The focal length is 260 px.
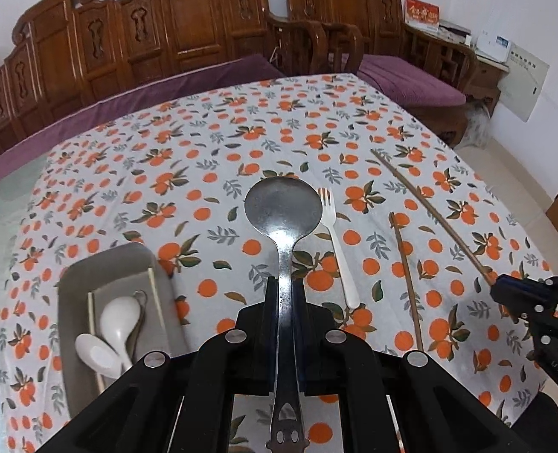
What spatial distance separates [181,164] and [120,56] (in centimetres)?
98.7

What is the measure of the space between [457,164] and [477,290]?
25.4cm

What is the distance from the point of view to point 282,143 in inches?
16.32

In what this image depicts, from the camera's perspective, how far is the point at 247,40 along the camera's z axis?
98.8 centimetres

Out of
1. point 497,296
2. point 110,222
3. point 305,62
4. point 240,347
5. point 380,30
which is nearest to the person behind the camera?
point 240,347

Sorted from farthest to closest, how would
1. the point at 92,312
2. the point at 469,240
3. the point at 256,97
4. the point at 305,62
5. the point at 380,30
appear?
1. the point at 380,30
2. the point at 305,62
3. the point at 256,97
4. the point at 469,240
5. the point at 92,312

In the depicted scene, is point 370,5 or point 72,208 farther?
point 370,5

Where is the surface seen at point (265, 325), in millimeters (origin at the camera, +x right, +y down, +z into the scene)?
(-5, 36, 90)

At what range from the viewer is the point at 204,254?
0.288 metres

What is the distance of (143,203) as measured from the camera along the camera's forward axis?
341 millimetres

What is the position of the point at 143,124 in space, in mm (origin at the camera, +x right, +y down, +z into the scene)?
(-293, -217, 482)

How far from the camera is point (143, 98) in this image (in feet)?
2.745

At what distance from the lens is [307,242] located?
29.6 cm

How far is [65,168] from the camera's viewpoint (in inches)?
16.19

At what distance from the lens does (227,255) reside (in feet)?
0.944

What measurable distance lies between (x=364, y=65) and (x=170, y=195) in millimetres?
1038

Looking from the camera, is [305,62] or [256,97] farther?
[305,62]

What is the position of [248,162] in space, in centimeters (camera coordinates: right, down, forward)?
(-4.7, -9.6, 38.5)

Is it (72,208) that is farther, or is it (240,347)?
(72,208)

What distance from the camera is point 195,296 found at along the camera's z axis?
0.257m

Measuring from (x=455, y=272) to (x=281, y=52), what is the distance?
3.343 feet

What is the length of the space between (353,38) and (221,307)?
0.810m

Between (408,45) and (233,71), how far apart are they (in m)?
1.023
